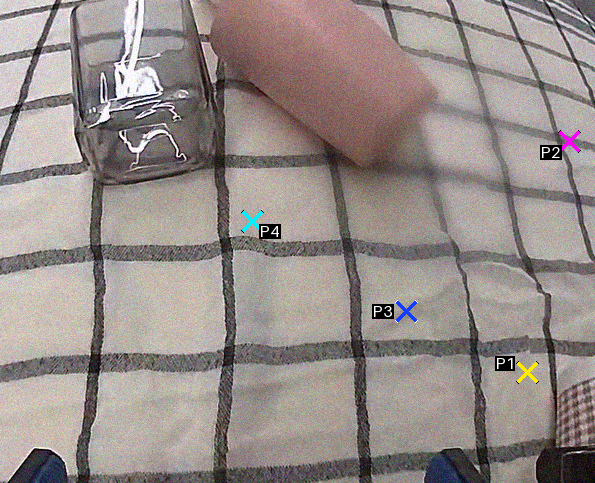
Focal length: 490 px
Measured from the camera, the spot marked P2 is 0.311 m away.
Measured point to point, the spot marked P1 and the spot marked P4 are 0.157 m apart.
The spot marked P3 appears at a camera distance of 0.224 m.
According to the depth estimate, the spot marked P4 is 0.231 m from the camera.
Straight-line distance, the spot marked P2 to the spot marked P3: 0.203 m.
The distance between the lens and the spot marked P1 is 0.220 m.
